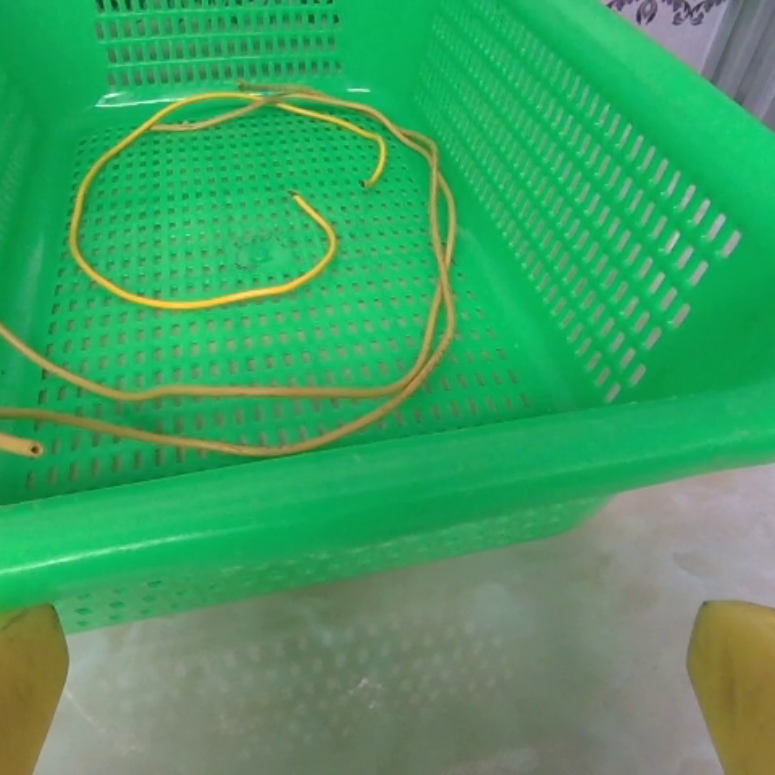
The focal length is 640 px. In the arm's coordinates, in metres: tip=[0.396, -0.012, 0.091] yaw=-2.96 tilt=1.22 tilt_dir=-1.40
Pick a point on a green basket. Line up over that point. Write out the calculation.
Green basket: at (675, 314)
Spot straight below the gripper: (374, 774)
Offset right in the image ~ 0.086 m
Offset up in the image ~ 0.101 m
Image right, in the arm's axes = (cos(yaw), sin(yaw)) = (cos(-2.96), sin(-2.96)) = (-0.984, -0.181)
Image up, in the arm's axes = (-sin(yaw), cos(yaw)) = (0.181, -0.984)
Move = offset right * image right + offset up * image up = 0.086 * (-0.984, -0.181) + 0.101 * (0.181, -0.984) = (-0.066, -0.115) m
Target = tip + move = (0.396, -0.012) + (-0.066, -0.115) = (0.330, -0.127) m
Length of the move = sqrt((-0.066)**2 + (-0.115)**2) = 0.133 m
Lined up before moving (within 0.02 m)? 0.133 >= 0.02, so no
